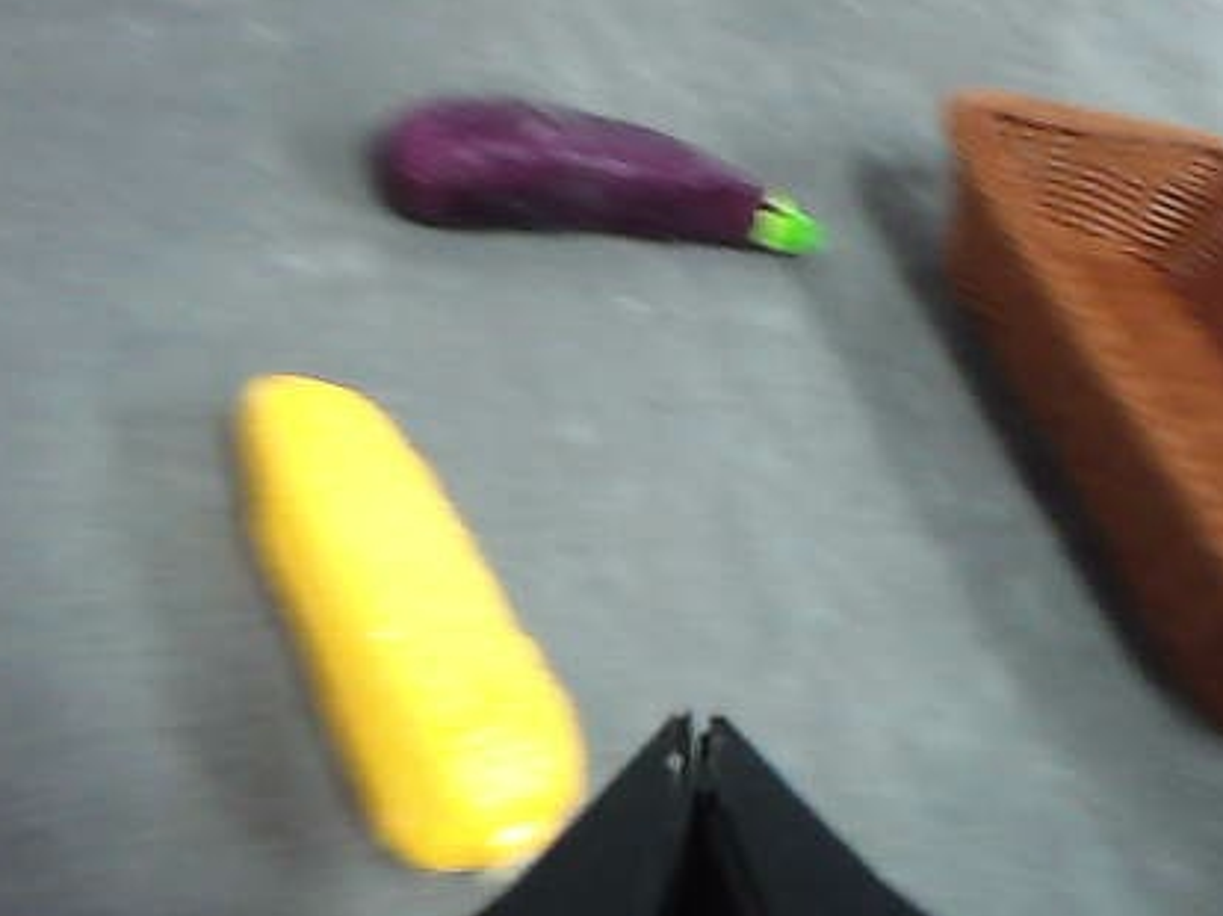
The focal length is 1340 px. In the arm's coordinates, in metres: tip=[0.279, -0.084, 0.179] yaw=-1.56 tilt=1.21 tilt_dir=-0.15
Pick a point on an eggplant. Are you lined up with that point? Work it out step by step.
Eggplant: pixel (468, 163)
Where the gripper would land if lowered straight down: below the image
Offset right in the image ≈ -0.025 m
Offset up in the image ≈ 0.299 m
Image right, in the arm's axes = (cos(yaw), sin(yaw)) = (cos(-1.56), sin(-1.56)) = (0.011, -1.000)
Image up, in the arm's axes = (-sin(yaw), cos(yaw)) = (1.000, 0.011)
Move = offset right · image right + offset up · image up = -0.025 · (0.011, -1.000) + 0.299 · (1.000, 0.011) = (0.299, 0.028) m
New position = tip + move = (0.279, -0.084) + (0.299, 0.028) = (0.578, -0.056) m
Length of the move = √(0.299² + 0.028²) = 0.300 m
Lined up (within 0.02 m)? 0.300 ≥ 0.02, so no
